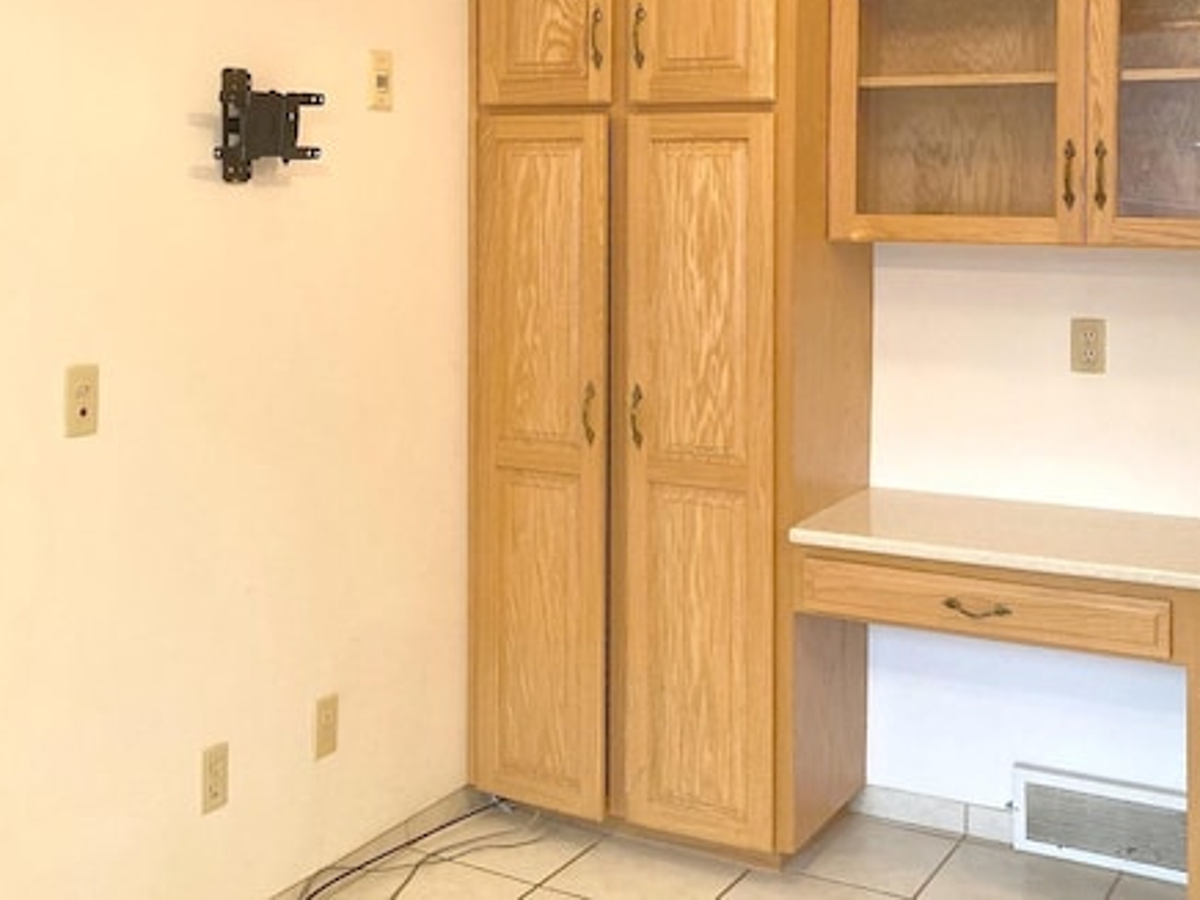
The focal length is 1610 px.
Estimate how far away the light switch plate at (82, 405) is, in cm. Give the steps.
Edges: (82, 364), (82, 437)
Real span ≈ 12.1 cm
Apparent span = 437 - 364 = 73 px
Distance from the camera = focal length × real span / apparent span = 1610 × 12.1 / 73 = 266.9 cm
